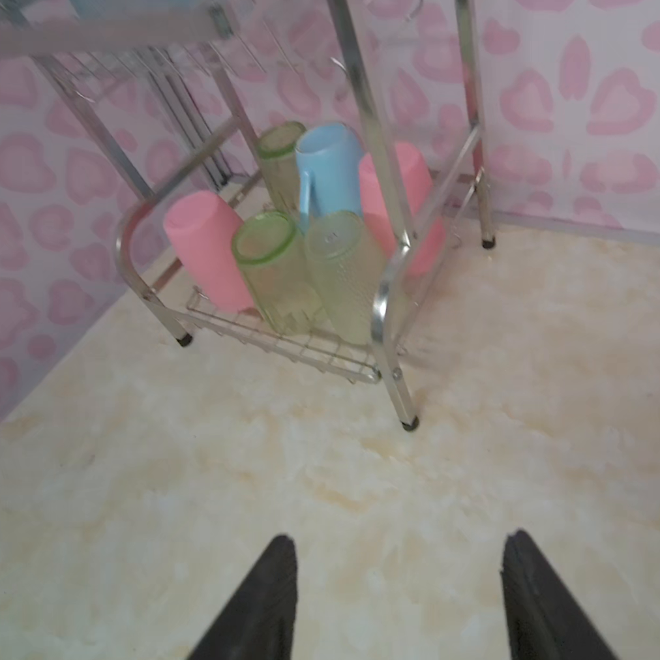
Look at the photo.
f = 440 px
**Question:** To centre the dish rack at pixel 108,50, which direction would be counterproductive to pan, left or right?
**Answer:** Right

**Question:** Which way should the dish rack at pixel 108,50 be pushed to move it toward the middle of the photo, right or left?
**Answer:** Right

